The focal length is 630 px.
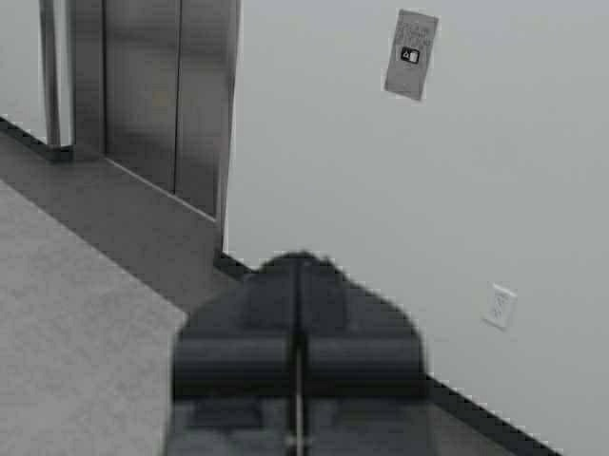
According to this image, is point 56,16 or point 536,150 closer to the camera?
point 536,150

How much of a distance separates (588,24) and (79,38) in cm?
220.4

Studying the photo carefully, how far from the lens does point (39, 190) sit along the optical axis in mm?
2697

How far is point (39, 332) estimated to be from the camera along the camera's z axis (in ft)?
6.094

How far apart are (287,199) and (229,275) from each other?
1.436 feet

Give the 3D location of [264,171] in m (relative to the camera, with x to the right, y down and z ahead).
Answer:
(-0.132, -0.233, 2.060)

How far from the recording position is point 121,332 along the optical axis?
6.300 feet

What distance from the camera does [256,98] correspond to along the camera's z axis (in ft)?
6.549

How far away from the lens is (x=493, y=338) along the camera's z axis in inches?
65.28

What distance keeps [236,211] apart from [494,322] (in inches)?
38.41

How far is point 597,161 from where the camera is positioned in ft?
4.511

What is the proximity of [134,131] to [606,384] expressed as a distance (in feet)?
7.280

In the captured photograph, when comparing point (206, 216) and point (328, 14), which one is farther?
point (206, 216)

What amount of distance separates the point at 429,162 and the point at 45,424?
3.869ft

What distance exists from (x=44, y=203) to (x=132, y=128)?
0.547 meters

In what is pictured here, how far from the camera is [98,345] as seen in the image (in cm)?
185.1

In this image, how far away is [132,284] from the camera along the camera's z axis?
216.4 cm

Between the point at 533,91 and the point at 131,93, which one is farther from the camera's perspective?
the point at 131,93

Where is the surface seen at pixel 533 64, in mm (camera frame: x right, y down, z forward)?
(514, -401, 1411)

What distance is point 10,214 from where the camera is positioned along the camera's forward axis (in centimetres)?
246.6

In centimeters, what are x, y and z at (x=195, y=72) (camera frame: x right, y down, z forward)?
(-43.6, -68.1, 251.8)
